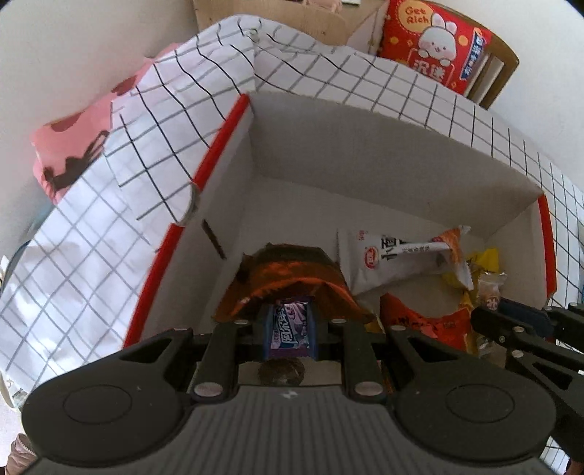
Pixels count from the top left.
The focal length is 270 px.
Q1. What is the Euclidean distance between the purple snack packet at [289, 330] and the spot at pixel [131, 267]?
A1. about 7.9 inches

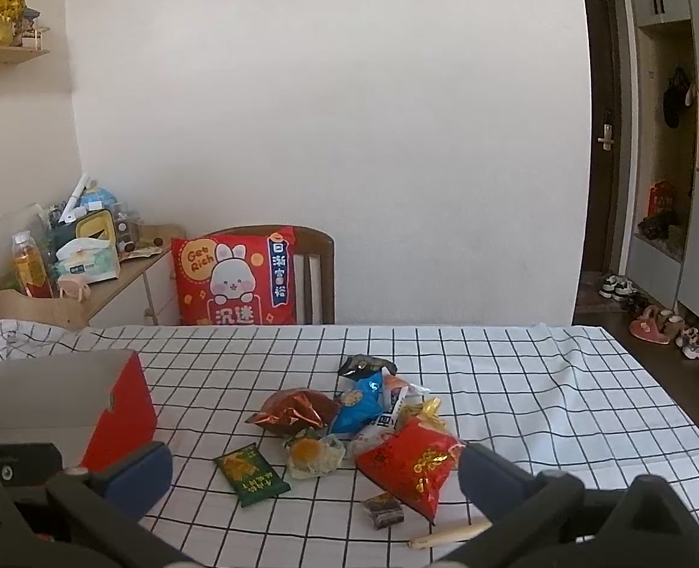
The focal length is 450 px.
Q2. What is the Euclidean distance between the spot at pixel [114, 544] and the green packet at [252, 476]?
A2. about 15.6 inches

